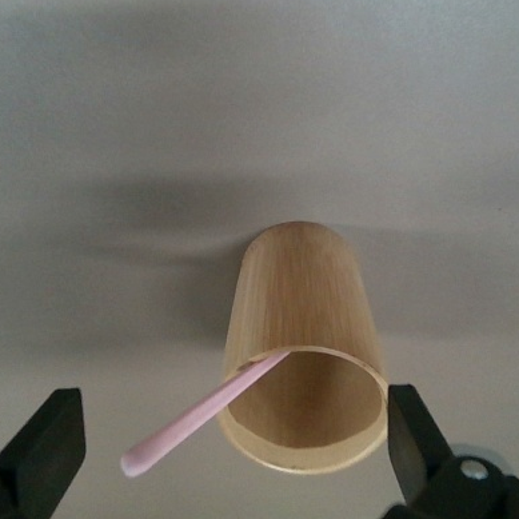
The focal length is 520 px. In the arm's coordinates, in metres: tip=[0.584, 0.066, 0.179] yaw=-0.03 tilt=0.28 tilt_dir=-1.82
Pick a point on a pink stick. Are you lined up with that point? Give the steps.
Pink stick: pixel (148, 451)
Where the gripper would land: (268, 191)
Gap right in the picture ≈ -0.025 m
Gap up in the picture ≈ -0.009 m
Picture right, in the arm's axes = (cos(yaw), sin(yaw)) = (cos(-0.03), sin(-0.03)) = (1.000, -0.030)
Picture up, in the arm's axes = (-sin(yaw), cos(yaw)) = (0.030, 1.000)
Move = gap right × picture right + gap up × picture up = -0.025 × (1.000, -0.030) + (-0.009) × (0.030, 1.000) = (-0.025, -0.008) m
Target = tip + move = (0.584, 0.066) + (-0.025, -0.008) = (0.559, 0.058) m
Length of the move = √((-0.025)² + (-0.008)²) = 0.026 m
Lined up (within 0.02 m)? 0.026 ≥ 0.02, so no
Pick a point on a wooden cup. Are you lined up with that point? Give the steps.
Wooden cup: pixel (284, 280)
Where the gripper would land: (268, 191)
Gap right in the picture ≈ 0.012 m
Gap up in the picture ≈ -0.024 m
Picture right, in the arm's axes = (cos(yaw), sin(yaw)) = (cos(-0.03), sin(-0.03)) = (1.000, -0.030)
Picture up, in the arm's axes = (-sin(yaw), cos(yaw)) = (0.030, 1.000)
Move = gap right × picture right + gap up × picture up = 0.012 × (1.000, -0.030) + (-0.024) × (0.030, 1.000) = (0.011, -0.024) m
Target = tip + move = (0.584, 0.066) + (0.011, -0.024) = (0.595, 0.042) m
Length of the move = √(0.011² + (-0.024)²) = 0.026 m
Lined up (within 0.02 m)? 0.026 ≥ 0.02, so no
